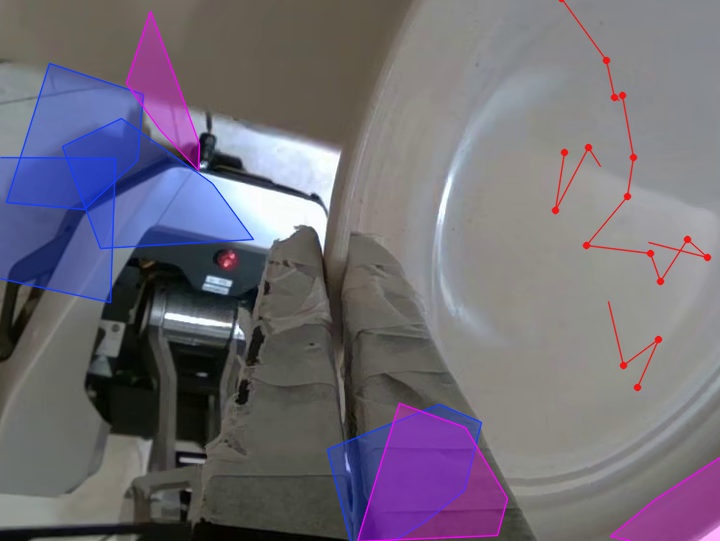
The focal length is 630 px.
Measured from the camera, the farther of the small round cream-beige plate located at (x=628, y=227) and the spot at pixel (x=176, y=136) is the spot at pixel (x=176, y=136).
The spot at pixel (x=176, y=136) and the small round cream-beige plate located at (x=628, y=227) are 99.4 cm apart.
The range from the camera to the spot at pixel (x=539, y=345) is 18.7 cm.
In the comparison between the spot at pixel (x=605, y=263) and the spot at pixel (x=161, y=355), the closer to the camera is the spot at pixel (x=605, y=263).
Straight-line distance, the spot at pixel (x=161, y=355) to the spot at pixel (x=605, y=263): 83.8 cm.
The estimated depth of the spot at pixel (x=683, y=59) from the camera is 17.3 cm.
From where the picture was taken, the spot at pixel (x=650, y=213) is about 18.8 cm away.
